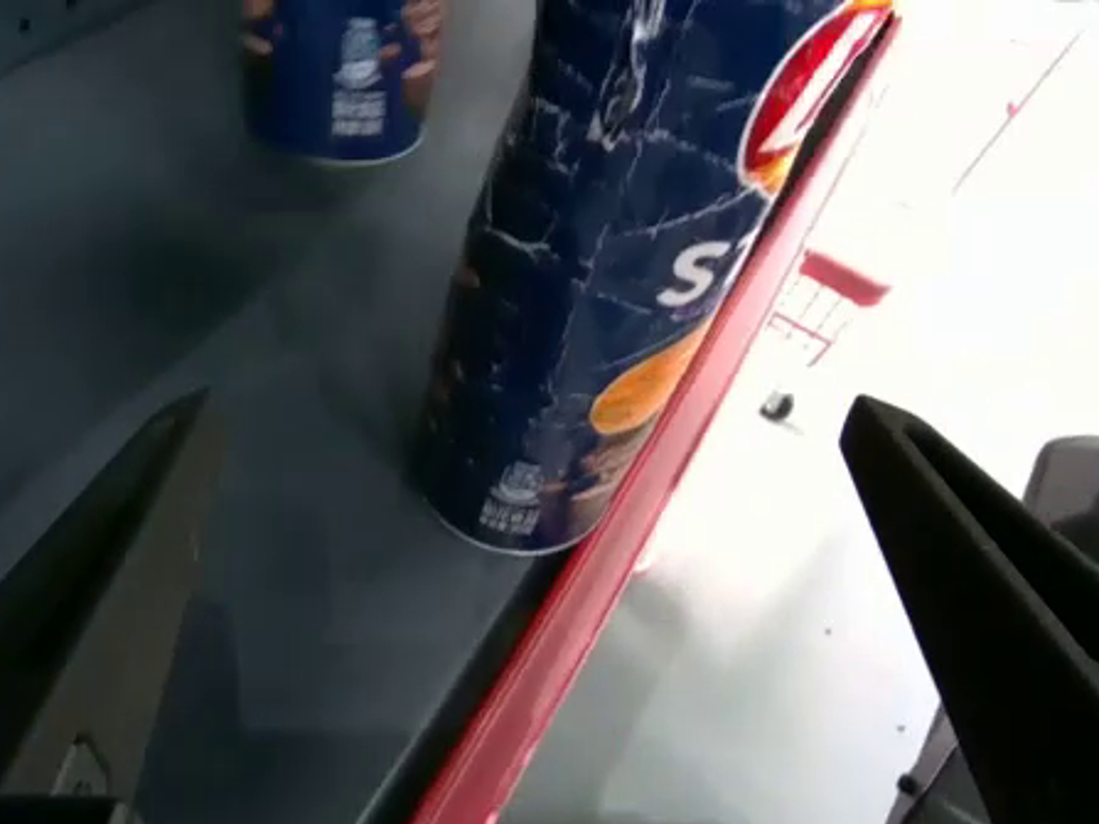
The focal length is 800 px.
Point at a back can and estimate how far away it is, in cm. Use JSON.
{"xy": [679, 84], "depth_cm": 13.4}
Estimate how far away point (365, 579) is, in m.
0.24
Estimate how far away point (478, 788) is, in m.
0.23
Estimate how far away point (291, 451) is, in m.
0.26
